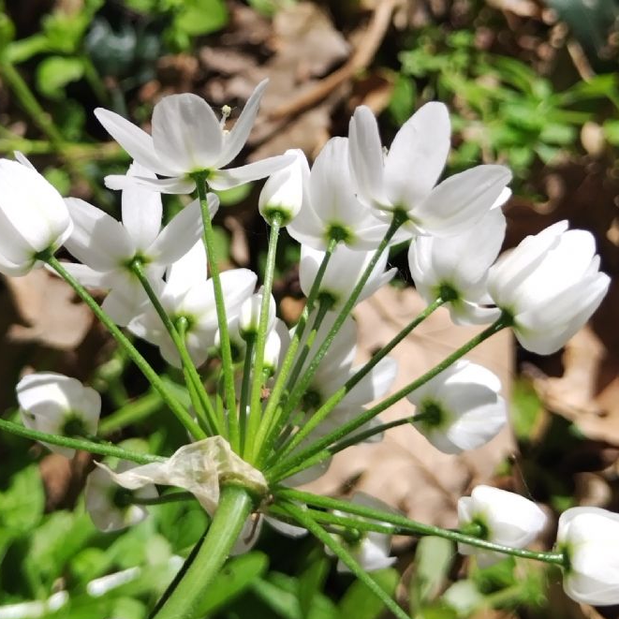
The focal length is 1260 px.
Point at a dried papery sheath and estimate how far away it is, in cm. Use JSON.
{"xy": [195, 472], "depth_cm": 12.5}
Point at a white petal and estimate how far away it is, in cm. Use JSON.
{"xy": [418, 155], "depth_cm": 12.5}
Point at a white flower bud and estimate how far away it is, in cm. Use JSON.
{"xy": [549, 286], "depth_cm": 13.1}
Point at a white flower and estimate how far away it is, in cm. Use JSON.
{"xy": [189, 144], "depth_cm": 12.9}
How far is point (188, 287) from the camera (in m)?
0.146
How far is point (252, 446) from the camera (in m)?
0.130
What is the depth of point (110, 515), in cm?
15.0
